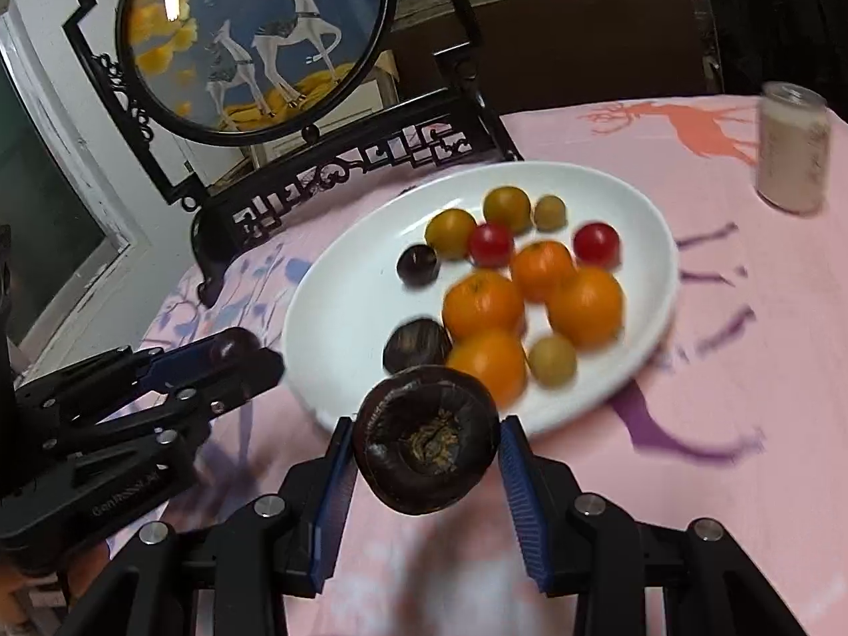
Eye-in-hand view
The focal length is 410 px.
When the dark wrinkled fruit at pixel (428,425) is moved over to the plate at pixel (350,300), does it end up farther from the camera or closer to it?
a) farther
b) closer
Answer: a
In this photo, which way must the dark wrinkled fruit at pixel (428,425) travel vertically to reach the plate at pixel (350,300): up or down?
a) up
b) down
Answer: a
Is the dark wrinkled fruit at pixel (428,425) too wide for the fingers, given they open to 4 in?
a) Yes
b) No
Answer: b
